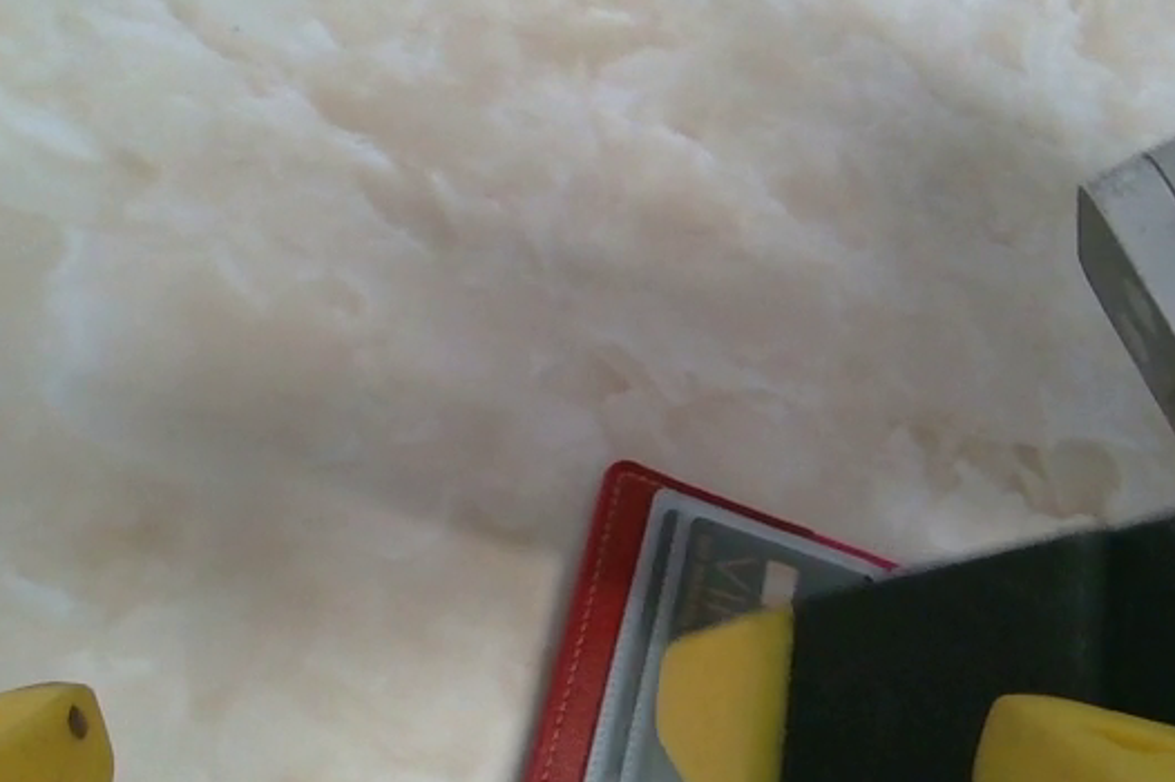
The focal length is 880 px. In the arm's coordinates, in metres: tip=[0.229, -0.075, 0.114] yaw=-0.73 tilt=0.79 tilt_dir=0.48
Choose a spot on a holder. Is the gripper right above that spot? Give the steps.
Holder: pixel (606, 765)
Spot straight below the gripper: (381, 696)
Error right in the picture ≈ 0.047 m
Error up in the picture ≈ -0.014 m
Picture right, in the arm's axes = (cos(yaw), sin(yaw)) = (cos(-0.73), sin(-0.73)) = (0.745, -0.667)
Picture up, in the arm's axes = (-sin(yaw), cos(yaw)) = (0.667, 0.745)
Move = error right × picture right + error up × picture up = 0.047 × (0.745, -0.667) + (-0.014) × (0.667, 0.745) = (0.026, -0.042) m
New position = tip + move = (0.229, -0.075) + (0.026, -0.042) = (0.255, -0.117) m
Length of the move = √(0.026² + (-0.042)²) = 0.049 m
Lined up (within 0.02 m)? 0.049 ≥ 0.02, so no
